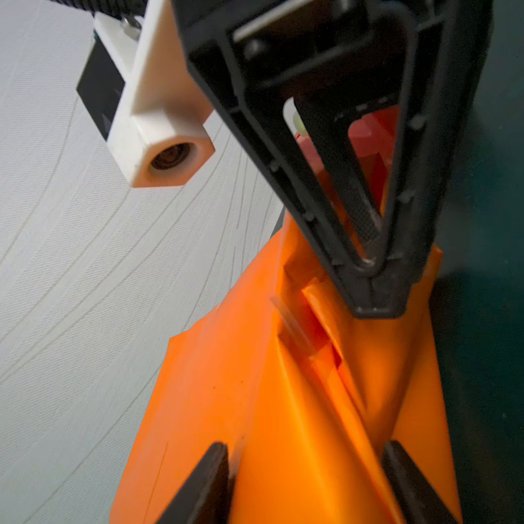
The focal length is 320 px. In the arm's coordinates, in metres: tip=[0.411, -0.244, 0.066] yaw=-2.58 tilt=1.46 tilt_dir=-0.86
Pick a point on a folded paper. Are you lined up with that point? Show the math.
Folded paper: at (297, 401)
Going straight down, the gripper lands at: (435, 511)
Error right in the image: about 0.028 m (measured in the arm's xy plane; from this camera angle, the point appears left of the landing spot)
Error up in the image: about -0.004 m
Image right, in the arm's axes = (cos(yaw), sin(yaw)) = (cos(-2.58), sin(-2.58)) = (-0.846, -0.533)
Image up, in the arm's axes = (-sin(yaw), cos(yaw)) = (0.533, -0.846)
Move = error right * image right + error up * image up = 0.028 * (-0.846, -0.533) + (-0.004) * (0.533, -0.846) = (-0.026, -0.012) m
New position = tip + move = (0.411, -0.244) + (-0.026, -0.012) = (0.385, -0.256) m
Length of the move = sqrt((-0.026)^2 + (-0.012)^2) = 0.029 m
Lined up (within 0.02 m)? 0.029 >= 0.02, so no
